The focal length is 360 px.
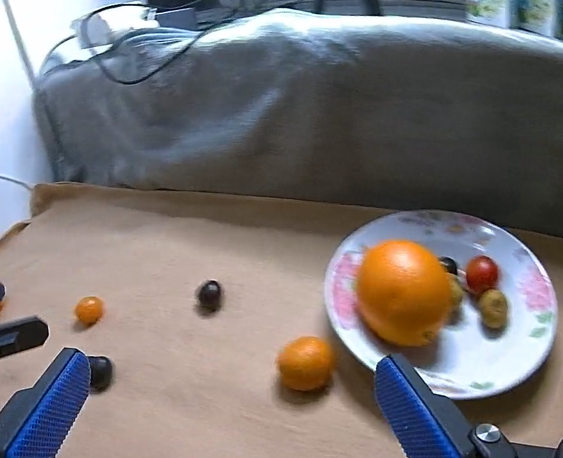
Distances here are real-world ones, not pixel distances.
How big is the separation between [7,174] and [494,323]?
0.614 m

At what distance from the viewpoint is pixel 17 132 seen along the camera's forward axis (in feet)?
1.417

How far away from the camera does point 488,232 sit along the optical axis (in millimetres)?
281

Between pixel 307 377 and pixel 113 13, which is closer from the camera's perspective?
pixel 307 377

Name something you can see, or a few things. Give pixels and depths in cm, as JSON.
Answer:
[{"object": "flowered plate", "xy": [522, 353], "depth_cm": 19.2}]

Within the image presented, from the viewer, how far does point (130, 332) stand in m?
0.281

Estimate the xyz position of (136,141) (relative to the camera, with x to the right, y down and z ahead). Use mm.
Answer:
(-167, -106, 395)

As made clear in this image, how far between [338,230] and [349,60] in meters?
0.156

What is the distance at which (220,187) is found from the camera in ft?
1.284

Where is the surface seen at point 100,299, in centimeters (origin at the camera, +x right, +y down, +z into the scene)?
(-17.4, 6.8, 31.8)

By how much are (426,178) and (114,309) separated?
30.9 centimetres

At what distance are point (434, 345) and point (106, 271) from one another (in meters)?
0.319

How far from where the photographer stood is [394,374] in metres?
0.098

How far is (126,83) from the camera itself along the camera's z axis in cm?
33.2

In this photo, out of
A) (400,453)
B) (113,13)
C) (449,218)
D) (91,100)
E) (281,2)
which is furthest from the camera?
(281,2)

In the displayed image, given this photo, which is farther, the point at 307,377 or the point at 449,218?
the point at 449,218

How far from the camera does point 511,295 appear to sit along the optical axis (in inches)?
9.47

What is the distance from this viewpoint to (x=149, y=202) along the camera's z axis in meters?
0.439
